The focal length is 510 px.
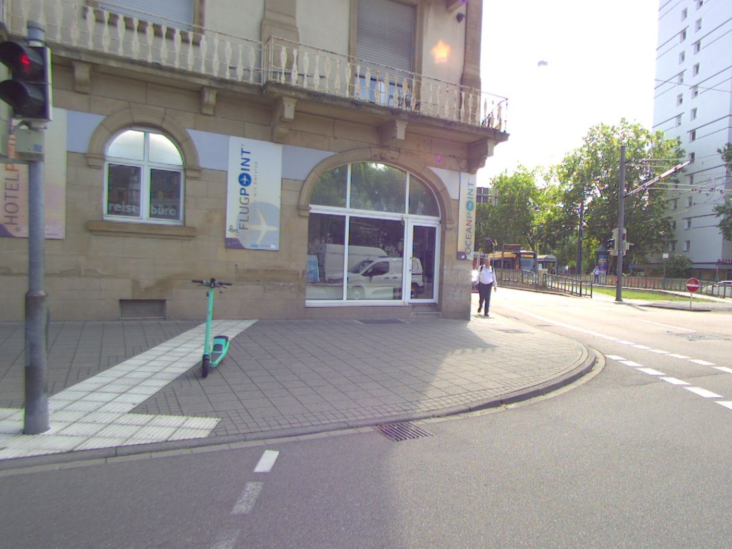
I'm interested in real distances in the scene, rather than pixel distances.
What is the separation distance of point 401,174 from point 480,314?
4.87 meters

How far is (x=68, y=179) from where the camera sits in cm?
973

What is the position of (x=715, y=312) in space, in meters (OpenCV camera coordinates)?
(13.00, 1.36, 17.90)

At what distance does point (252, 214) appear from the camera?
11.1 meters

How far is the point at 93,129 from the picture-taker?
985 cm

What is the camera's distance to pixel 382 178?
12.6 meters

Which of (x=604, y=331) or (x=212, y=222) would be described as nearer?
(x=212, y=222)

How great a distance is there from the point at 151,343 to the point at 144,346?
29 centimetres

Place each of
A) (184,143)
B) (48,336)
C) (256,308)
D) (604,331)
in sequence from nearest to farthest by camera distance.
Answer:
(48,336) → (184,143) → (256,308) → (604,331)

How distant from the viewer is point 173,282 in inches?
414

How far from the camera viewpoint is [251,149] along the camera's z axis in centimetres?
1104

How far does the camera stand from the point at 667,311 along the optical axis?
59.6ft

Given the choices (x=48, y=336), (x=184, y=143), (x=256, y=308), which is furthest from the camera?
(x=256, y=308)

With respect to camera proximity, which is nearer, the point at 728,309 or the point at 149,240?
the point at 149,240

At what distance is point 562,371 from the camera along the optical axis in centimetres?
721

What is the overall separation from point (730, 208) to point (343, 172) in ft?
180

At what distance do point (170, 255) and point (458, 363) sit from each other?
619 centimetres

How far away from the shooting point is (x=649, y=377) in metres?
6.97

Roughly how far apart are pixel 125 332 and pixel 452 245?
7814 millimetres

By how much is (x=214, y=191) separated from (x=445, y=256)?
5.80 meters

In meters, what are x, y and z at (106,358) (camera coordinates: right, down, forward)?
(-3.36, 1.05, 7.07)

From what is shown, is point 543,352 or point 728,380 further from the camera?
point 543,352

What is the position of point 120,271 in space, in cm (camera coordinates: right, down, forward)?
(-457, -5, 1016)
